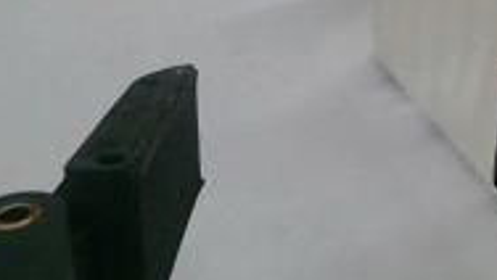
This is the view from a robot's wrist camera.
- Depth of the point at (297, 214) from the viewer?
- about 22.4 cm
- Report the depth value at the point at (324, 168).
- about 23.7 cm
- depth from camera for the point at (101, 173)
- about 7.2 cm
